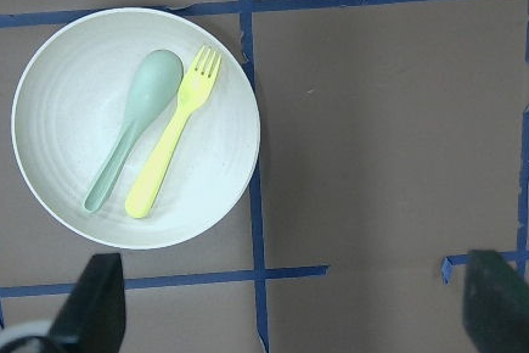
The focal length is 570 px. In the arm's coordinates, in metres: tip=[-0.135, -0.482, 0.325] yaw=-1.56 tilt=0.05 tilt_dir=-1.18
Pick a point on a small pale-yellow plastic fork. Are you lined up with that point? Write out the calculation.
Small pale-yellow plastic fork: pixel (200, 78)
Where the gripper would land: (257, 105)
Offset right in the picture ~ -0.046 m
Offset up in the picture ~ 0.021 m
Picture right, in the arm's axes = (cos(yaw), sin(yaw)) = (cos(-1.56), sin(-1.56)) = (0.011, -1.000)
Picture up, in the arm's axes = (-sin(yaw), cos(yaw)) = (1.000, 0.011)
Move = offset right * picture right + offset up * picture up = -0.046 * (0.011, -1.000) + 0.021 * (1.000, 0.011) = (0.020, 0.046) m
New position = tip + move = (-0.135, -0.482) + (0.020, 0.046) = (-0.115, -0.436) m
Distance to move = sqrt(0.020**2 + 0.046**2) = 0.050 m
Lined up (within 0.02 m)? 0.050 >= 0.02, so no
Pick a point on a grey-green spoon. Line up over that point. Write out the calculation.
Grey-green spoon: pixel (157, 80)
Where the gripper would land: (257, 105)
Offset right in the picture ~ -0.080 m
Offset up in the picture ~ 0.020 m
Picture right, in the arm's axes = (cos(yaw), sin(yaw)) = (cos(-1.56), sin(-1.56)) = (0.011, -1.000)
Picture up, in the arm's axes = (-sin(yaw), cos(yaw)) = (1.000, 0.011)
Move = offset right * picture right + offset up * picture up = -0.080 * (0.011, -1.000) + 0.020 * (1.000, 0.011) = (0.019, 0.080) m
New position = tip + move = (-0.135, -0.482) + (0.019, 0.080) = (-0.116, -0.402) m
Distance to move = sqrt(0.019**2 + 0.080**2) = 0.082 m
Already lined up (within 0.02 m)? 0.082 >= 0.02, so no
